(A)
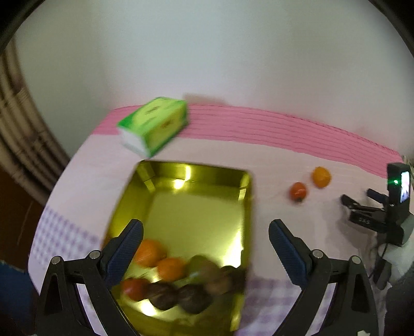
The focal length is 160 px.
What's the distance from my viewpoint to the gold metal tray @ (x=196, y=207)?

23.6 centimeters.

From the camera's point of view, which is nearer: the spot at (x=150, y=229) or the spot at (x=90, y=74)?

The spot at (x=150, y=229).

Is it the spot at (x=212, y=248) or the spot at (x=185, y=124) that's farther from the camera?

The spot at (x=185, y=124).

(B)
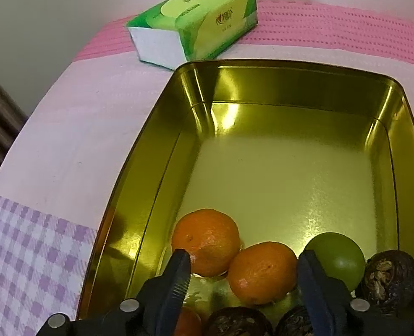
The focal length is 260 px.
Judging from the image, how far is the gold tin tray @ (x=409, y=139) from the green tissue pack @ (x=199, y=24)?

21.4 centimeters.

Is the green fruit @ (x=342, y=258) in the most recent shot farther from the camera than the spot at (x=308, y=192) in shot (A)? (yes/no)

No.

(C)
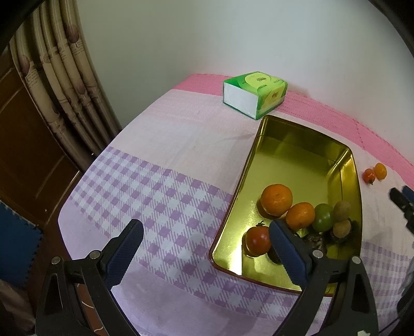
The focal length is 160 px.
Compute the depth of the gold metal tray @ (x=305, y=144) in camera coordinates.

24.1 centimeters.

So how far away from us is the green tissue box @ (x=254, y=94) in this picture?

26.3 centimeters.

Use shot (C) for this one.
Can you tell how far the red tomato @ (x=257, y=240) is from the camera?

15.1 centimeters.

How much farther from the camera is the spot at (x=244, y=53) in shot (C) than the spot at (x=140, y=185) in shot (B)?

19.4 centimeters.

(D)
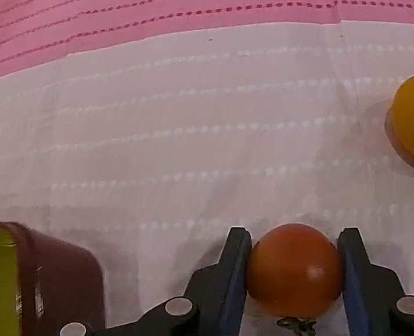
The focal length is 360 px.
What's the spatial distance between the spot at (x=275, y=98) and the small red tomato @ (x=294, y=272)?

8.3 centimeters.

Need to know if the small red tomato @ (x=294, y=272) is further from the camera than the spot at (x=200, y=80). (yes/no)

No.

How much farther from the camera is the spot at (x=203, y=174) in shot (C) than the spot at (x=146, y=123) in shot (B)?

6.6 centimeters.

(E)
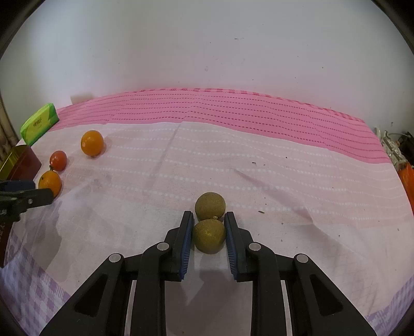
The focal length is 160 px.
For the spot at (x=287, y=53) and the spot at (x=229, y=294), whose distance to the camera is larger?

The spot at (x=287, y=53).

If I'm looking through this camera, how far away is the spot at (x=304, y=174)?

16.3 centimeters.

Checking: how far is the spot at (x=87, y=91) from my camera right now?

32.0 centimeters.

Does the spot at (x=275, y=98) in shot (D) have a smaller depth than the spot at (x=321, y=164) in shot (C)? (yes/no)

Yes.

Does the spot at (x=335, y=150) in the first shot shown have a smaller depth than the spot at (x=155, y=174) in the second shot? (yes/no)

No.

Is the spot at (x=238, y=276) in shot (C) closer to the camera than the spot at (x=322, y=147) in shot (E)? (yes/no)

Yes.

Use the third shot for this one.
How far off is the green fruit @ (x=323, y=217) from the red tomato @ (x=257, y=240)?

9.1 centimeters.

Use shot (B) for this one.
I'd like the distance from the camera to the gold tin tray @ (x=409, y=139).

12.7 centimeters.

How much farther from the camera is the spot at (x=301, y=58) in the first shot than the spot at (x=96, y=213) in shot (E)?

12.4 centimeters.

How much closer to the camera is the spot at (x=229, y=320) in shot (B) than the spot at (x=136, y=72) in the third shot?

44.2 centimeters.

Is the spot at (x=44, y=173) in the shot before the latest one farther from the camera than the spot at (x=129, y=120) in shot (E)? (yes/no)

No.

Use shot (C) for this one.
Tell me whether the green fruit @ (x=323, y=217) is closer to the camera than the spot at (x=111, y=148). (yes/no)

Yes.

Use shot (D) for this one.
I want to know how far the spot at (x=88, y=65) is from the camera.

18.8 centimeters.

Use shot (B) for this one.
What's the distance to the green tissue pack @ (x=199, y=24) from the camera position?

23.3 centimeters.

